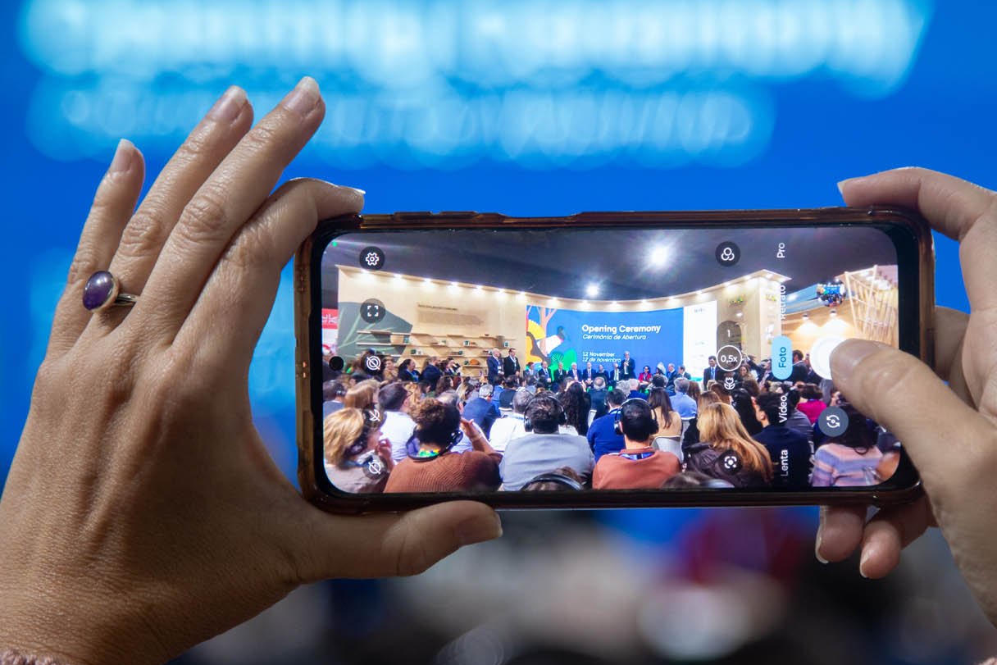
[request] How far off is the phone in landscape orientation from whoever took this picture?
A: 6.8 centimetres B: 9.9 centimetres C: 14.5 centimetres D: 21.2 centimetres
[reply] D
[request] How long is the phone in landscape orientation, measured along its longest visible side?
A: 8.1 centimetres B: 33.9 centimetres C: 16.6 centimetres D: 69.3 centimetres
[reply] C
